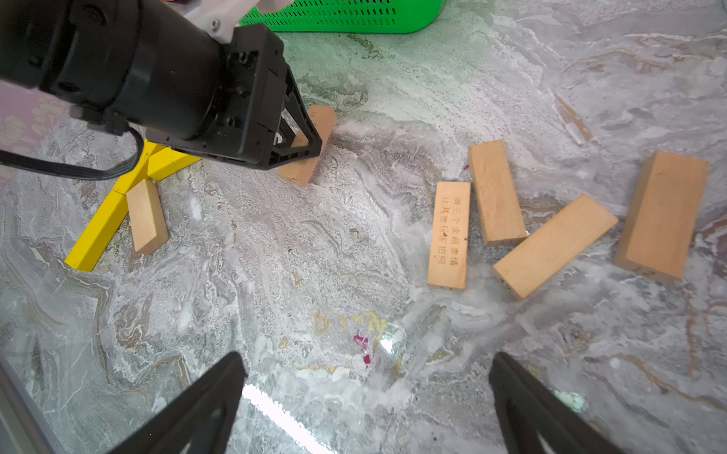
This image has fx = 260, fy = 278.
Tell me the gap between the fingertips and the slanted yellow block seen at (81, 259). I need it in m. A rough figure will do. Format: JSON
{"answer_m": 0.38}

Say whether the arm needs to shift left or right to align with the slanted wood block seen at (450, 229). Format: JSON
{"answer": "right"}

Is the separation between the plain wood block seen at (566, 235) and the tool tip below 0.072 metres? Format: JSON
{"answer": false}

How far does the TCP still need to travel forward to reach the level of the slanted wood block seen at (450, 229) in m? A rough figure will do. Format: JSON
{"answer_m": 0.10}

